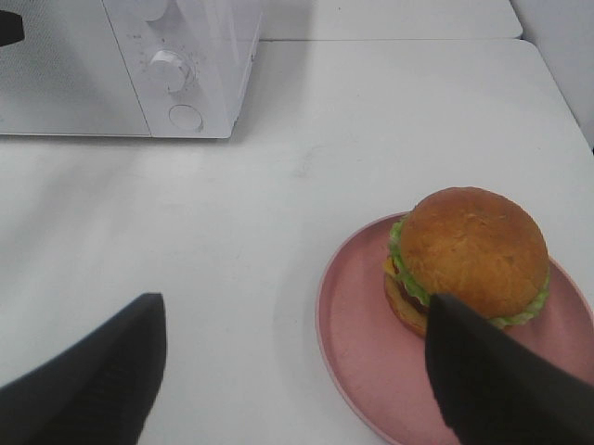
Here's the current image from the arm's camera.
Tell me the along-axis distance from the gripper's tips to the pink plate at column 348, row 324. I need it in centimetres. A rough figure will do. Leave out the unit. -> 22
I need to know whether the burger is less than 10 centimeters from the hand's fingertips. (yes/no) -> No.
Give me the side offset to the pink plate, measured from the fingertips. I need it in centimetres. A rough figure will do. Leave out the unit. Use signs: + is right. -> +5
